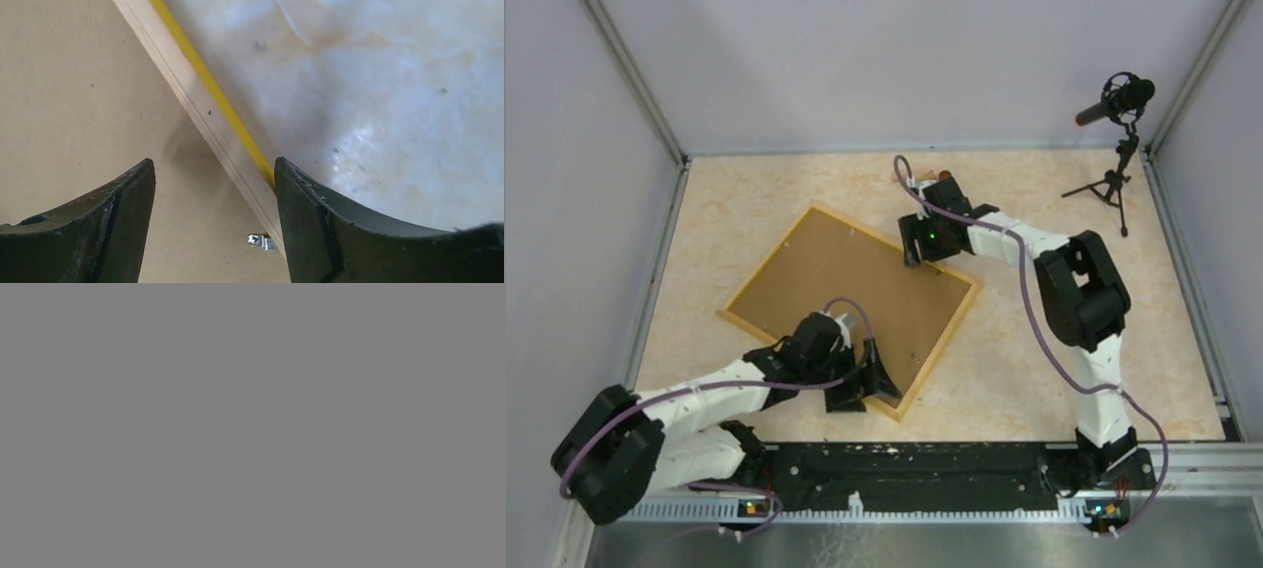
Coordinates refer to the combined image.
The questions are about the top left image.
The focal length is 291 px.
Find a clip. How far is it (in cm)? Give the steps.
Position in the image: (261, 241)
Edges: (248, 237), (274, 245)
Span in the image = √((274 − 248)² + (245 − 237)²) = 27 px
Real span ≈ 1.6 cm
Distance = focal length × real span ÷ span in the image = 291 × 1.6 ÷ 27 = 17.2 cm
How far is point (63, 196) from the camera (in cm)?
19.9
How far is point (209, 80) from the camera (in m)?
0.154
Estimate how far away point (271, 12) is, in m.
0.142
